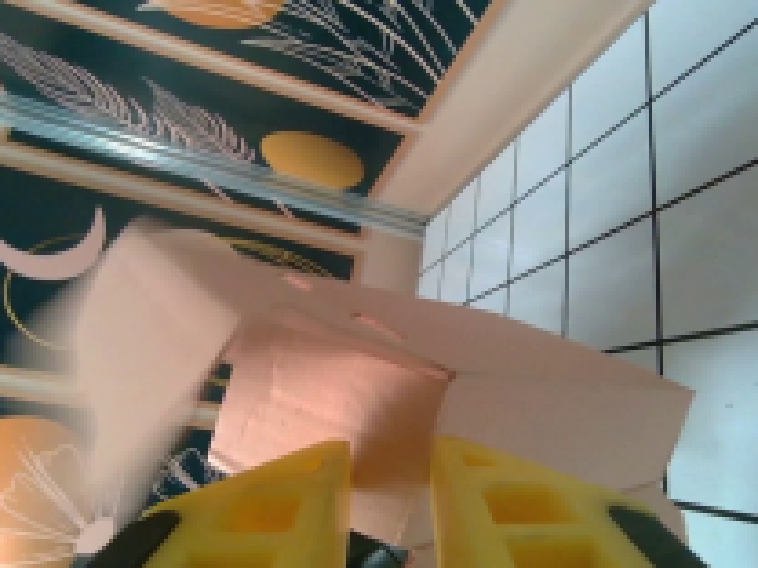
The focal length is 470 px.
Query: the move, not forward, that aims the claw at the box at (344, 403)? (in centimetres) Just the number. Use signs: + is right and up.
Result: -1.0, 0.5
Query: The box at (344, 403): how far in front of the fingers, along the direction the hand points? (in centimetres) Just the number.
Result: 1.2
